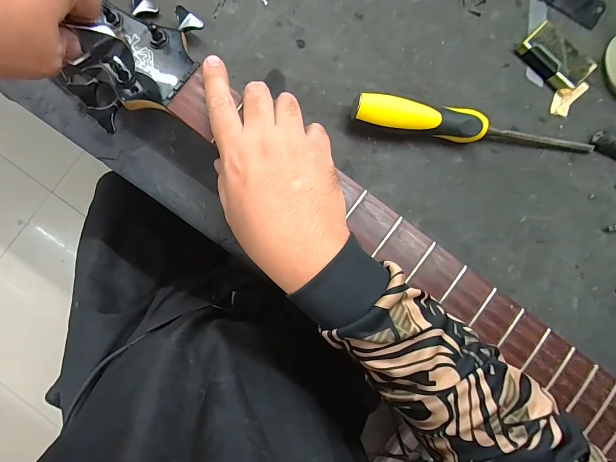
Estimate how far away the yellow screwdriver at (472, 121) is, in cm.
30.8
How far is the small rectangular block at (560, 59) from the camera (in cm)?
32.0
